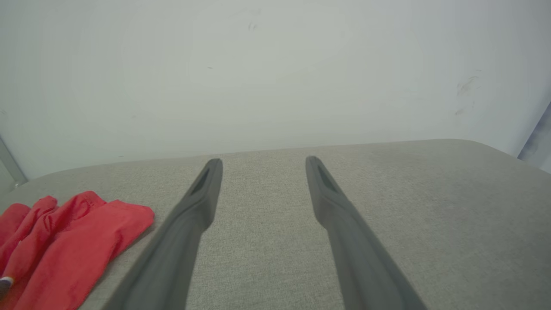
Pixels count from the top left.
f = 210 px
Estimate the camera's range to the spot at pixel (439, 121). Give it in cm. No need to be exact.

73 centimeters

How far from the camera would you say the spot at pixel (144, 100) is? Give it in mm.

525 millimeters

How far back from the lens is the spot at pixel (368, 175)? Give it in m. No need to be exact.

0.37 meters

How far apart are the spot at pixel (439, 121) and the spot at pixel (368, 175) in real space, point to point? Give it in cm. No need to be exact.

57 centimeters

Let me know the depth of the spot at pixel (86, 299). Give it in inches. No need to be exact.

7 inches

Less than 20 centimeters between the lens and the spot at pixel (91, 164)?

no

